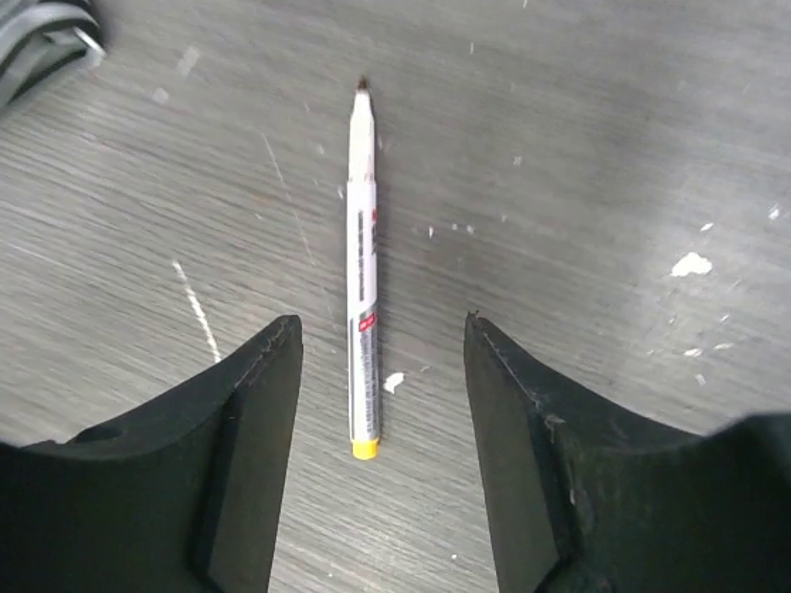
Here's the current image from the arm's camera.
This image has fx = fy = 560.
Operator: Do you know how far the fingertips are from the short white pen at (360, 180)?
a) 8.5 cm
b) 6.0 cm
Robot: b
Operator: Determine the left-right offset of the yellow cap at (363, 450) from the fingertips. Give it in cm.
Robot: Left 0.6 cm.
